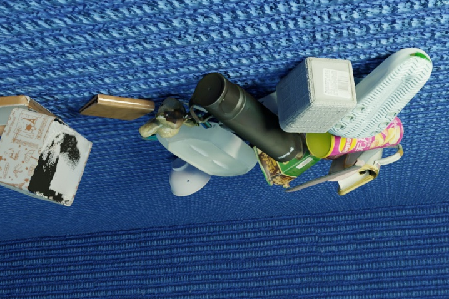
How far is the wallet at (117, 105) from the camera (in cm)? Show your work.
Edges: (86, 103), (152, 111)
Real span across the line of sight ≈ 11.8 cm
Span in pixels = √((152 − 86)² + (111 − 103)²) = 66 px
Focal length ≈ 570 px
Depth = focal length × real span / span in pixels = 570 × 11.8 / 66 = 101.9 cm
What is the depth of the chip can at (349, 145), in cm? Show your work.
Edges: (307, 148), (403, 131)
Real span across the line of sight ≈ 19.3 cm
Span in pixels = √((403 − 307)² + (148 − 131)²) = 97 px
Depth = focal length × real span / span in pixels = 570 × 19.3 / 97 = 113.4 cm
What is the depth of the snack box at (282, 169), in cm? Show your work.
Edges: (256, 154), (320, 158)
Real span across the line of sight ≈ 13.3 cm
Span in pixels = √((320 − 256)² + (158 − 154)²) = 64 px
Depth = focal length × real span / span in pixels = 570 × 13.3 / 64 = 118.5 cm
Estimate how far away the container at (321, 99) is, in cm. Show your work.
Edges: (276, 94), (355, 94)
Real span across the line of sight ≈ 12.4 cm
Span in pixels = 355 − 276 = 79 px
Depth = focal length × real span / span in pixels = 570 × 12.4 / 79 = 89.5 cm
